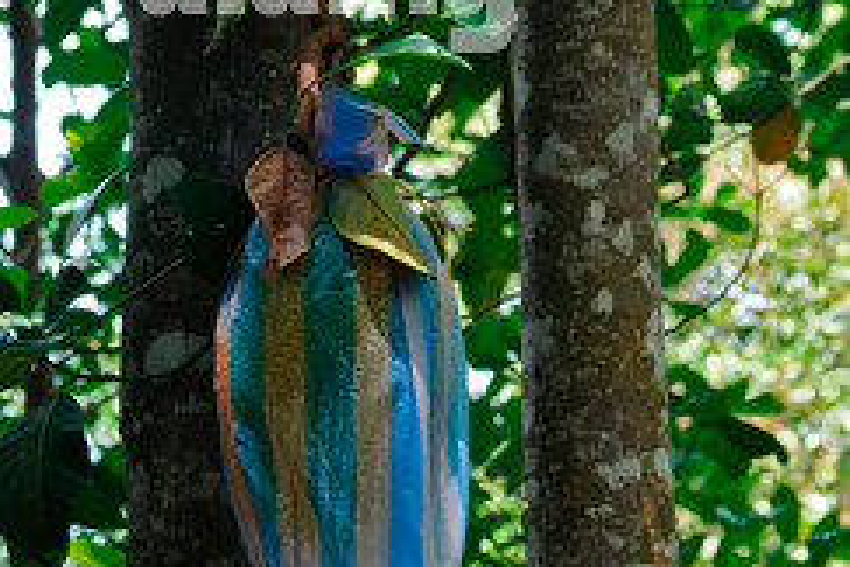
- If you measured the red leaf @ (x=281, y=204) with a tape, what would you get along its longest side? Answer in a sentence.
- Measured along its longest side, the red leaf @ (x=281, y=204) is about 0.10 metres.
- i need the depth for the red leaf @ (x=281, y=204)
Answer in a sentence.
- Measured from the camera, the red leaf @ (x=281, y=204) is 2.18 metres away.
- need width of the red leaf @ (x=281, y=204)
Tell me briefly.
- The width of the red leaf @ (x=281, y=204) is 0.05 metres.
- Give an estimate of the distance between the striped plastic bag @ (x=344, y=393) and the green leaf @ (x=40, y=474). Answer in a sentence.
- Measured in 3D, the distance from the striped plastic bag @ (x=344, y=393) to the green leaf @ (x=40, y=474) is 0.31 metres.
